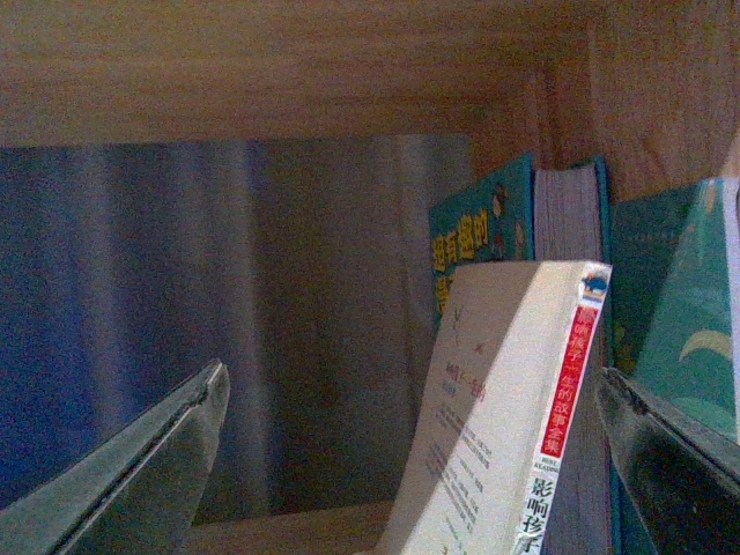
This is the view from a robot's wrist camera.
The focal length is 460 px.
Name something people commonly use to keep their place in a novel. a bookmark
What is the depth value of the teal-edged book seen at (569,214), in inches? Close to 9.4 inches.
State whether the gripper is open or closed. open
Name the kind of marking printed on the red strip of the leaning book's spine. white Chinese characters
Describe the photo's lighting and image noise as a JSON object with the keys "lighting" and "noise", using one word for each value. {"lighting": "dim", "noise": "grainy"}
